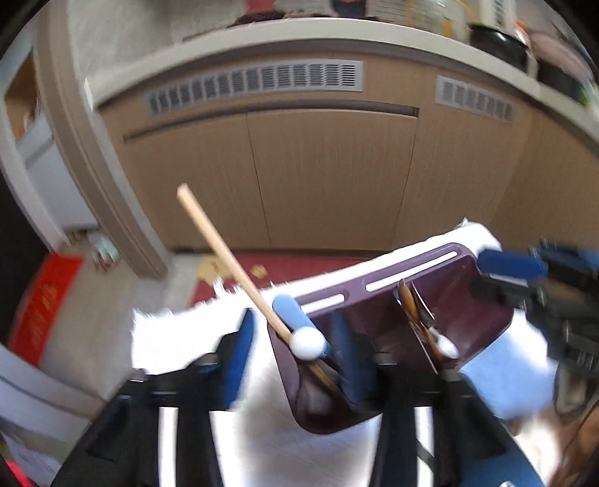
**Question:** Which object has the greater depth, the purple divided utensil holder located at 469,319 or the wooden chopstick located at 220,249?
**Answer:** The farther one is the purple divided utensil holder.

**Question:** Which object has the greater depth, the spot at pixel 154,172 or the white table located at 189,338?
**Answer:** The farther one is the spot at pixel 154,172.

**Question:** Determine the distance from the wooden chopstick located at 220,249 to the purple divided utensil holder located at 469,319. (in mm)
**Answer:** Looks like 232 mm.

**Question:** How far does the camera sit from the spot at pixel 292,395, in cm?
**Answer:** Approximately 11.7 cm.

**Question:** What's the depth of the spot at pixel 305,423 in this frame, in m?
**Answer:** Around 0.106 m.

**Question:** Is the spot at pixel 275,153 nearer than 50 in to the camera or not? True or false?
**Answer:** True

